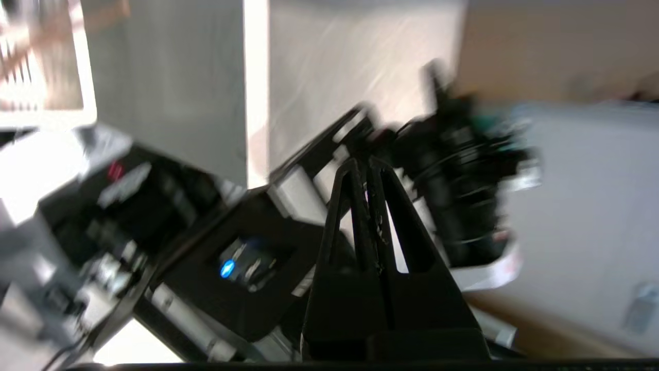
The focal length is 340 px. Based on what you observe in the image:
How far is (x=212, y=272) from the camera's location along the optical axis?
1.329ft

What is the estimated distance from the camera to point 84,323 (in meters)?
0.660

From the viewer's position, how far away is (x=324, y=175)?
1.998 ft

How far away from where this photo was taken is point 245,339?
284 mm

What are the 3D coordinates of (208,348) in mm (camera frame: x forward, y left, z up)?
(478, 170, -228)

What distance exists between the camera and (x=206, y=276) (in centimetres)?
40.0

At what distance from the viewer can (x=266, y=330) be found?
0.924 ft

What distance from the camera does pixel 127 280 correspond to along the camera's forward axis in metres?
0.723

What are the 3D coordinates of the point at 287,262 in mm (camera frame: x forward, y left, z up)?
(347, 41, -75)

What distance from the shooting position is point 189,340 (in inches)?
17.85

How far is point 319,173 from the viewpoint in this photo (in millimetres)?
602
